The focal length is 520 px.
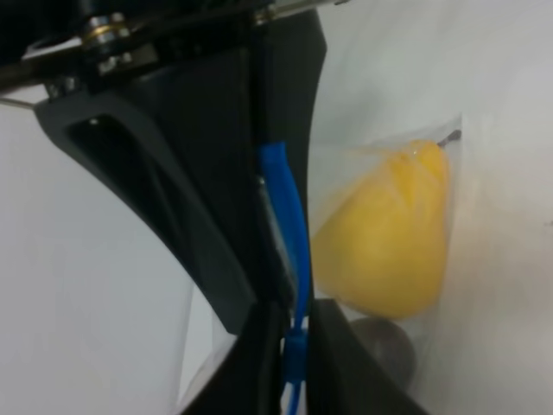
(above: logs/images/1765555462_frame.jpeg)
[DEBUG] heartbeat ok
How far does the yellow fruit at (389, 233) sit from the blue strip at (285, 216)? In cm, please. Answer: 12.0
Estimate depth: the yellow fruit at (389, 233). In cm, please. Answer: 22.8
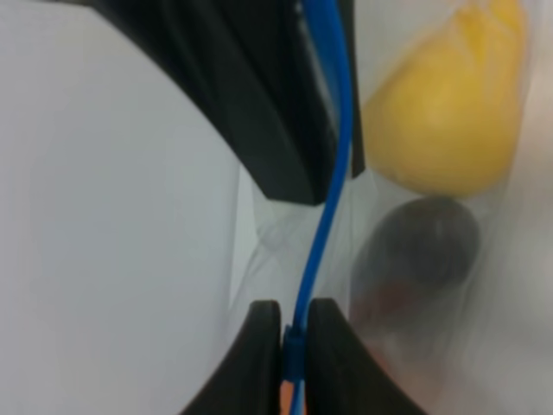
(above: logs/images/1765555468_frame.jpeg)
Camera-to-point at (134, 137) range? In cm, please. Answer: 45.6
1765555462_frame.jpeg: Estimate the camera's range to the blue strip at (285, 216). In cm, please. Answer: 11.8
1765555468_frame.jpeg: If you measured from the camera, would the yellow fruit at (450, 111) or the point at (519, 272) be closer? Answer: yellow fruit at (450, 111)
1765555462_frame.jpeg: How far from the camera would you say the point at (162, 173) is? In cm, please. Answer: 12.6
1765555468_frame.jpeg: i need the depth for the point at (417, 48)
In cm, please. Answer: 21.5
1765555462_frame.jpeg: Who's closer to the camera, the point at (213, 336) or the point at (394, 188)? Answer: point at (394, 188)
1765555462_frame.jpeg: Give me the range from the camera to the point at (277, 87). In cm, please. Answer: 11.2
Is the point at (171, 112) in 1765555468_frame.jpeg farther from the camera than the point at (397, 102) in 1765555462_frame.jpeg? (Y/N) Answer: Y
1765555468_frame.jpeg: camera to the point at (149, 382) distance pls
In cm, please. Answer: 49.8
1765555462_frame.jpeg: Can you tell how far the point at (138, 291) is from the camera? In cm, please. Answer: 49.1
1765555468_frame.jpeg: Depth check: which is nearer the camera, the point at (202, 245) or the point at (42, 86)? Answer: point at (42, 86)
